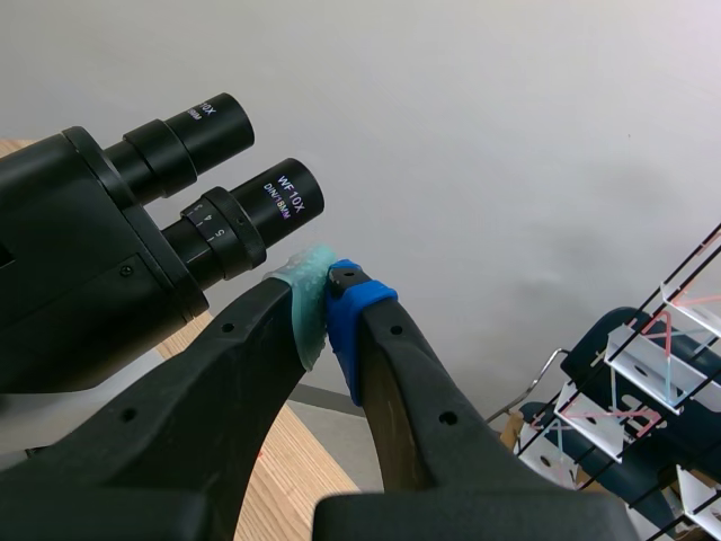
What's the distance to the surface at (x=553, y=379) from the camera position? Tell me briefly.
The depth is 135.0 centimetres.

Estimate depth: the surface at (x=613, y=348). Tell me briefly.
It's roughly 90.6 centimetres from the lens.

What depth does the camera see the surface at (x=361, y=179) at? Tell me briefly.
Estimated at 103.5 centimetres.

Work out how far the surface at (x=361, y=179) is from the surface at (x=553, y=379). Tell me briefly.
Estimated: 86.4 centimetres.

